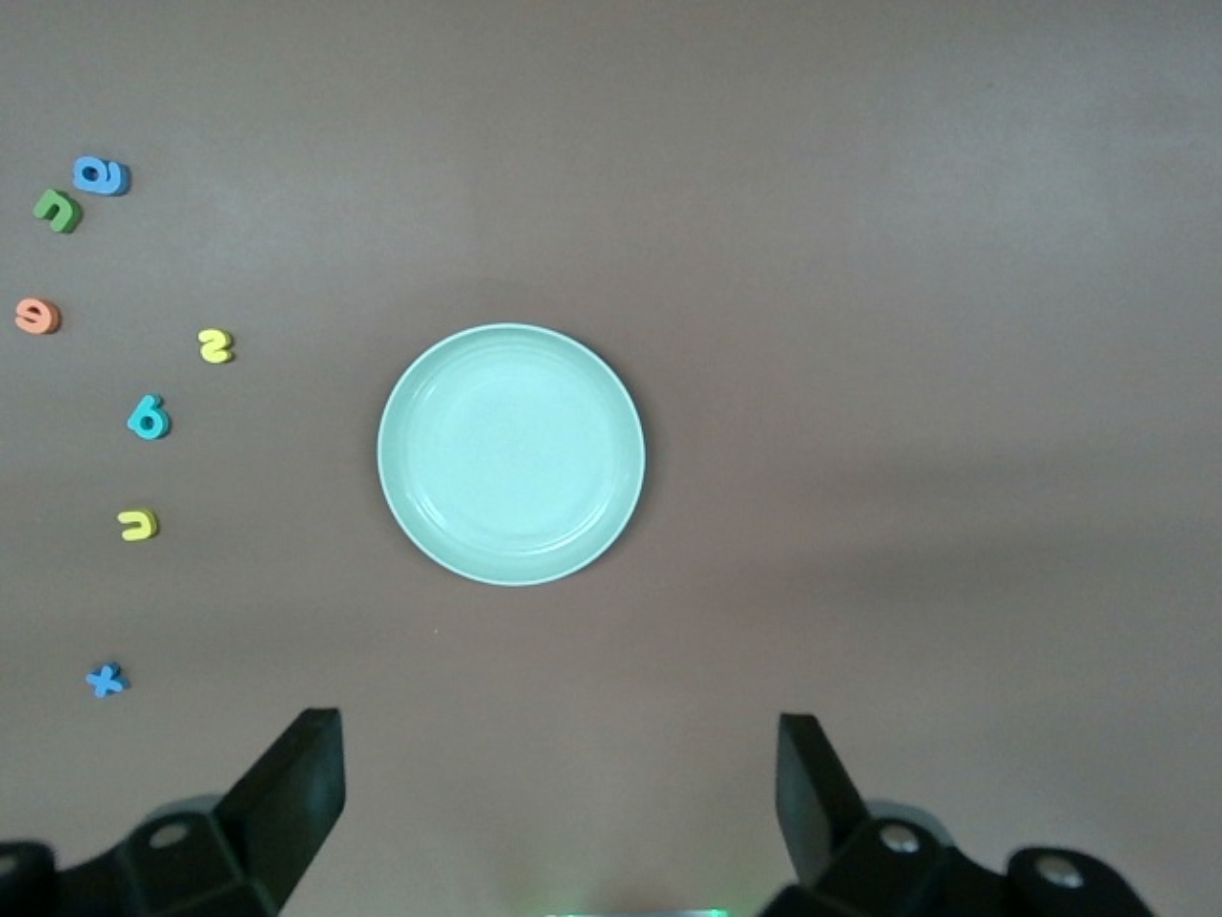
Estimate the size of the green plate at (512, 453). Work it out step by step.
Physical span ≈ 20.0 cm
Edges: (377, 454), (646, 454)
Span in pixels = 646 − 377 = 269 px
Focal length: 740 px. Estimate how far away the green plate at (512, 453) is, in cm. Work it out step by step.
Distance from the camera = focal length × physical span ÷ span in pixels = 740 × 20.0 ÷ 269 = 55.0 cm
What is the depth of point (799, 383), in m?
0.563
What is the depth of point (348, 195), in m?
0.537
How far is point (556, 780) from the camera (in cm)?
63.1
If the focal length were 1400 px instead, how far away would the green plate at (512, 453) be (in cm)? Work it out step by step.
Distance from the camera = focal length × physical span ÷ span in pixels = 1400 × 20.0 ÷ 269 = 104.1 cm
